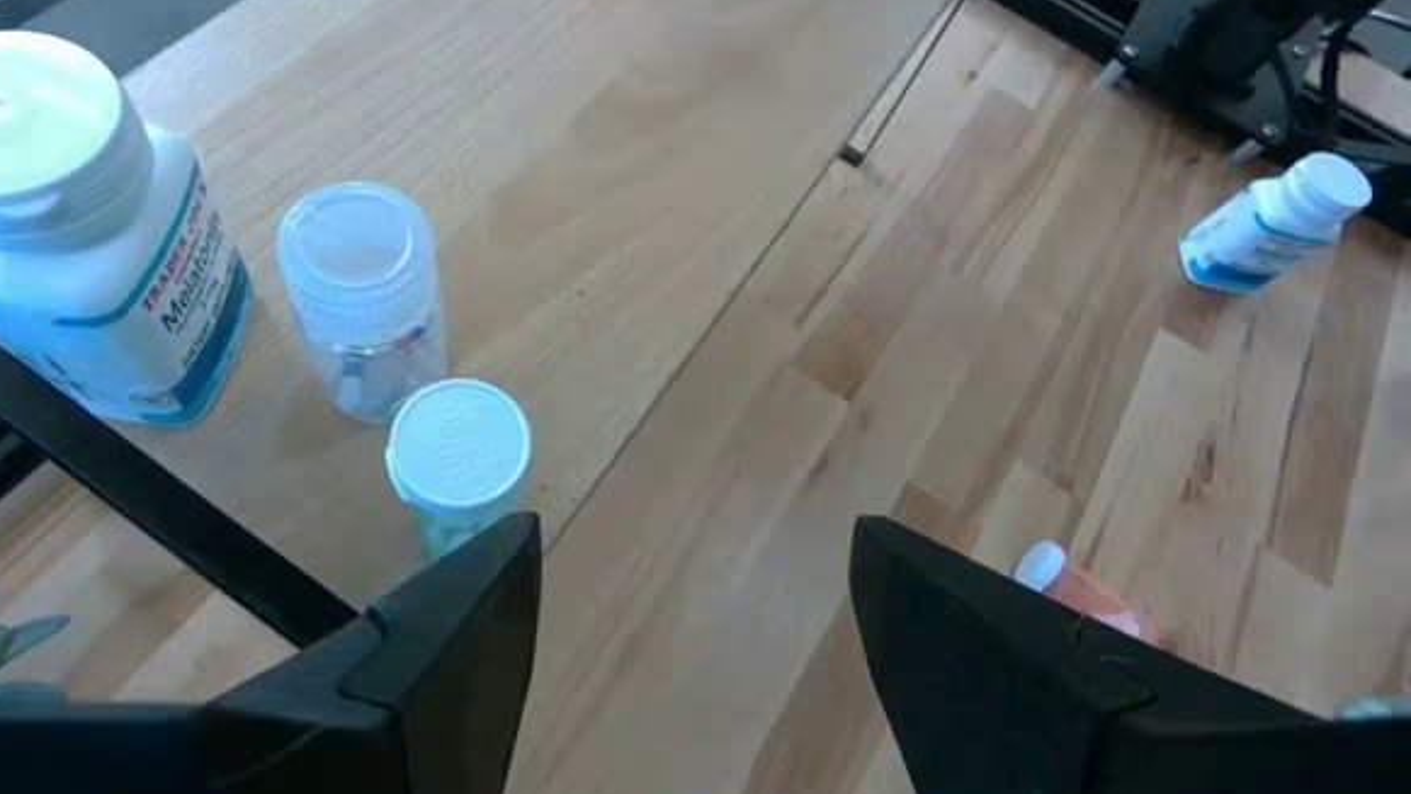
1. From the viewpoint of someone facing the lens, which side is the white cap @ (457,450) on when compared to the small white-capped bottle @ (1273,227), right or left?
[A] left
[B] right
[B] right
2. For a vector drawn from the white cap @ (457,450) to the small white-capped bottle @ (1273,227) in image coordinates, does its horizontal component point left or right?
[A] right
[B] left
[A] right
3. With two side-by-side cameras at this spot, which would have the bigger pixel offset between views: the white cap @ (457,450) or the small white-capped bottle @ (1273,227)?
[A] the small white-capped bottle
[B] the white cap
[B] the white cap
4. Would making a life-size cutout of the white cap @ (457,450) as large as the small white-capped bottle @ (1273,227) really is require scaling it up?
[A] yes
[B] no
[A] yes
5. If the gripper traveled in a straight line from the camera to each object, which trip would be longer, the small white-capped bottle @ (1273,227) or the white cap @ (457,450)?
[A] the white cap
[B] the small white-capped bottle
[B] the small white-capped bottle
6. Which of the white cap @ (457,450) or the small white-capped bottle @ (1273,227) could be photographed in full against the smaller backdrop?
[A] the white cap
[B] the small white-capped bottle
[A] the white cap
